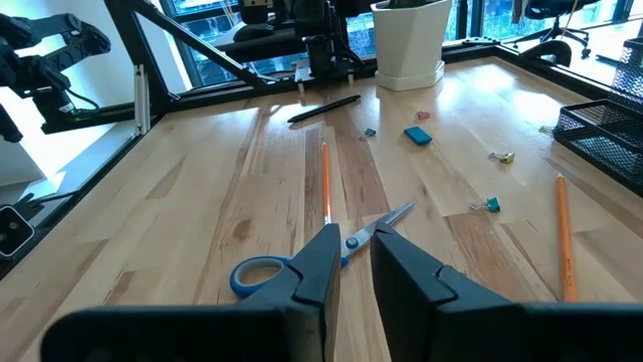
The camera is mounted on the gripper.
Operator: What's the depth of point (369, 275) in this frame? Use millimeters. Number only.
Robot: 274
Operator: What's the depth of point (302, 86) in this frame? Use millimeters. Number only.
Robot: 729
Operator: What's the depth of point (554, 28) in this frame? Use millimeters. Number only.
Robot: 3379
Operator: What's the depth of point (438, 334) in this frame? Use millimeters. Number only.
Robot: 57
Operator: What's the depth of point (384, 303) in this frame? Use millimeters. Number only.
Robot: 88
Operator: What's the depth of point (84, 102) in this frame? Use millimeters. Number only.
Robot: 862
